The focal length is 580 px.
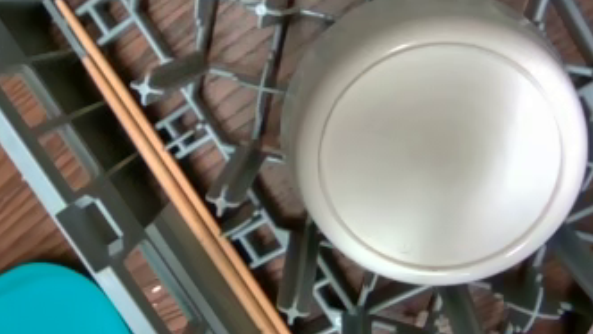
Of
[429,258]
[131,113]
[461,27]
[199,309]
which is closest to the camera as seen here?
[461,27]

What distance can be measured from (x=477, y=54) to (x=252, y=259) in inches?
6.49

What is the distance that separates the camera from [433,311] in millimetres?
315

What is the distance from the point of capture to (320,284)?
0.314 metres

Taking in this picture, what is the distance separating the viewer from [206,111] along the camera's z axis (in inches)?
11.90

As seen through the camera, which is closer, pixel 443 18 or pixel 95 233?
pixel 443 18

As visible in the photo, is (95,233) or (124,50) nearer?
(95,233)

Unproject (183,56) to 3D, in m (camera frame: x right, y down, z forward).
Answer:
(-0.056, -0.054, 0.278)

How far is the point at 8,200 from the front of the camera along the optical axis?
0.336 meters

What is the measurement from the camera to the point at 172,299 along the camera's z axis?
0.850 feet

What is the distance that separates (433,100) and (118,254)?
138 millimetres

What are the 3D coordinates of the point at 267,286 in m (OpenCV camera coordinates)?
(-0.017, 0.066, 0.320)

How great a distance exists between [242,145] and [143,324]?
10.6cm

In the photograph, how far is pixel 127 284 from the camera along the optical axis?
0.763 ft

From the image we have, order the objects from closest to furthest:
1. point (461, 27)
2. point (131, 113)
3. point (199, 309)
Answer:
point (461, 27) < point (199, 309) < point (131, 113)

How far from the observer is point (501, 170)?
0.210 metres

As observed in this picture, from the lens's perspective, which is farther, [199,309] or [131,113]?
[131,113]

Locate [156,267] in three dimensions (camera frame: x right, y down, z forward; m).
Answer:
(-0.064, 0.046, 0.260)

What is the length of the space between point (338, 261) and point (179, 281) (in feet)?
0.293

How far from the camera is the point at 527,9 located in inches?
10.74

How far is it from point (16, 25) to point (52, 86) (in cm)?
3.5

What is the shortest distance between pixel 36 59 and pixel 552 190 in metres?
0.219

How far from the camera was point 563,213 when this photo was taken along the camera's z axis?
0.215m
